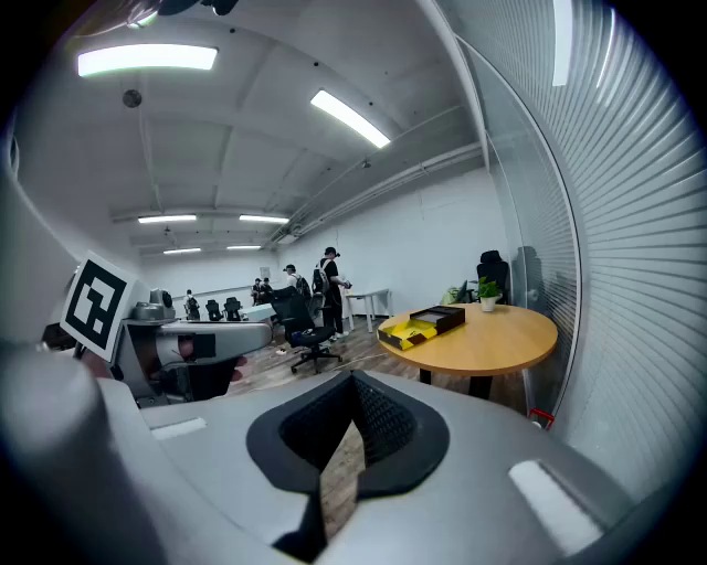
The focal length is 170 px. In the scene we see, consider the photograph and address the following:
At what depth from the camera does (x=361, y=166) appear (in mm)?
2965

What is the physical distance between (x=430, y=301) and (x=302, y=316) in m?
2.391

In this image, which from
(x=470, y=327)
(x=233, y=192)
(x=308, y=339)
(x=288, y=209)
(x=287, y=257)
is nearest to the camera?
(x=470, y=327)

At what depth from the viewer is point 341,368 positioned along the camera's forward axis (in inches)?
75.78

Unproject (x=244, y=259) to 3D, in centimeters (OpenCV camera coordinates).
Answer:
(-440.6, -102.8, 598.3)

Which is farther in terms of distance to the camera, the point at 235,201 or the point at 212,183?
the point at 235,201

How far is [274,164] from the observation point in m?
2.916

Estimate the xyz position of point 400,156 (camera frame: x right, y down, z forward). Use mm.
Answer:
(903, -2544, 2744)

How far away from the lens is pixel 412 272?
10.836 feet

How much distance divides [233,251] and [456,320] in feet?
24.358

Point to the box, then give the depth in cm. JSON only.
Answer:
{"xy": [423, 324], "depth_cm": 85.6}

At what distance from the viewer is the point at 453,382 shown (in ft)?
4.301

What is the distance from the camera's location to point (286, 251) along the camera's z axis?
23.346 ft

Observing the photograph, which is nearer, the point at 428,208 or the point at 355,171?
the point at 428,208

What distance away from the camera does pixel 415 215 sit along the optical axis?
10.037ft

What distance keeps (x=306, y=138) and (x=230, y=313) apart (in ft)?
15.442

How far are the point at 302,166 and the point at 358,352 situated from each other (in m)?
3.934

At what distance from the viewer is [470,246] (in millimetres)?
2458
